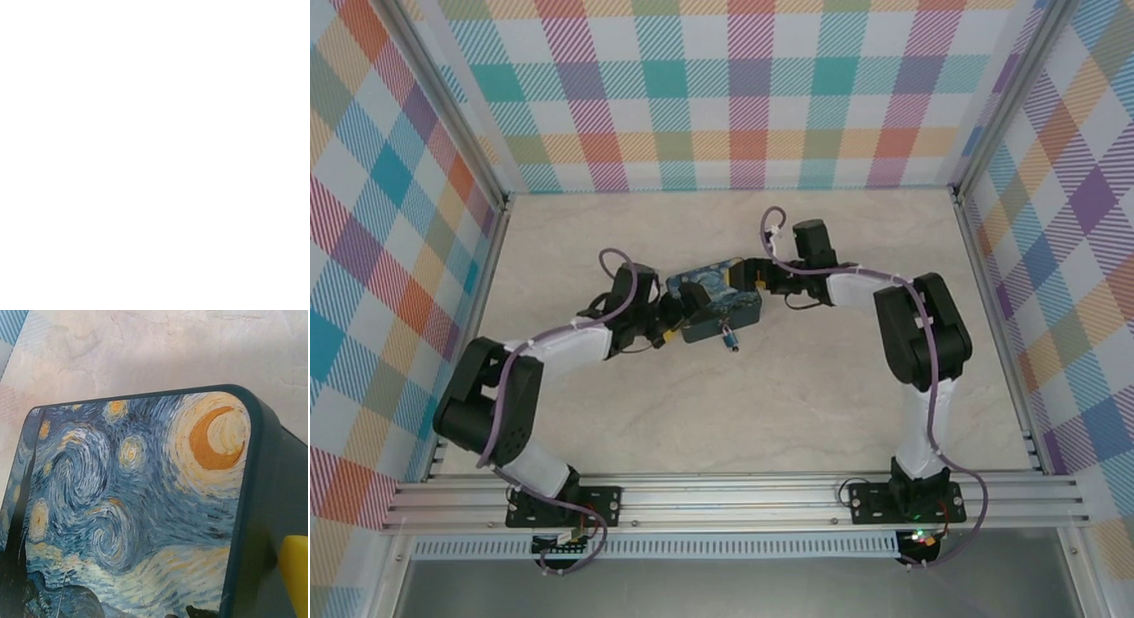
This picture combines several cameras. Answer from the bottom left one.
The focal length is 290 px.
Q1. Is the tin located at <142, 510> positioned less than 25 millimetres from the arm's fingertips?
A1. Yep.

